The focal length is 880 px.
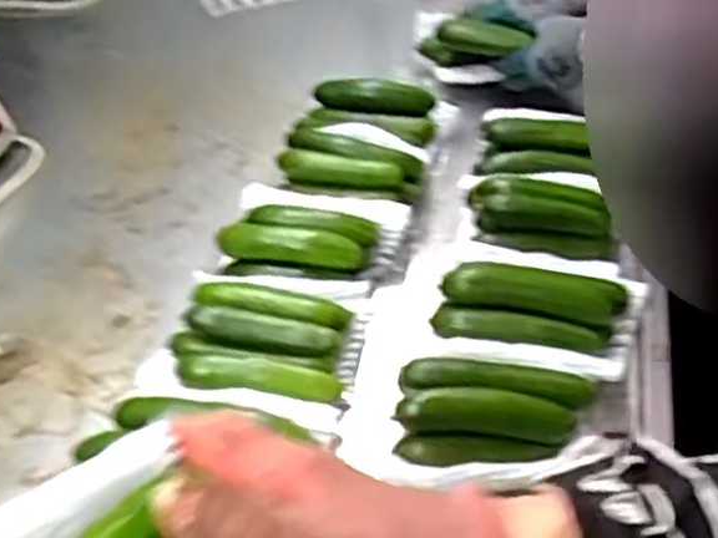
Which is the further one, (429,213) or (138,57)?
(138,57)

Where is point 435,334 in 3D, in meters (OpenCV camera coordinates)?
(0.061, 0.052, 0.697)

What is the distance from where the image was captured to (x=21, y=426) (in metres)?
0.684

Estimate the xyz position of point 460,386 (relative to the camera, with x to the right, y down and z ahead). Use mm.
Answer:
(71, 83, 617)

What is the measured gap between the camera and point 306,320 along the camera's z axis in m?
0.698

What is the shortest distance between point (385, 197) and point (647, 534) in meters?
0.558

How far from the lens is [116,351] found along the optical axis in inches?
29.39

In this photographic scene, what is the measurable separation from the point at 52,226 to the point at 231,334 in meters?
0.306

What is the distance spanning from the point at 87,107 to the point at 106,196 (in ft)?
0.468

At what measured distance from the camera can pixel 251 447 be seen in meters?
0.312

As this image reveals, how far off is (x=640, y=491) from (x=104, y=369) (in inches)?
20.76

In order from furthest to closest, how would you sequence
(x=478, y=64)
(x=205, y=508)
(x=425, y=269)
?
(x=478, y=64) > (x=425, y=269) > (x=205, y=508)

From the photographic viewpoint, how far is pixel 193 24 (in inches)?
48.91

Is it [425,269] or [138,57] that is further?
[138,57]

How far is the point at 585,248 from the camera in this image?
2.538 feet

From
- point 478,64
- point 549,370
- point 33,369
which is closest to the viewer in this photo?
point 549,370

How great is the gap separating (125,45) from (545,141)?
1.788 ft

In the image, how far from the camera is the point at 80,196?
3.119 feet

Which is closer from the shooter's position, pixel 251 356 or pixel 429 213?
pixel 251 356

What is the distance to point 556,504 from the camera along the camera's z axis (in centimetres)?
29.7

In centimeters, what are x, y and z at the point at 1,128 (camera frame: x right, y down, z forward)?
(-38.1, -15.0, 93.9)

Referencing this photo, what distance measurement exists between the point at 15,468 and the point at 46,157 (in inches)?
17.52

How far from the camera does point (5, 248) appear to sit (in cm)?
85.2
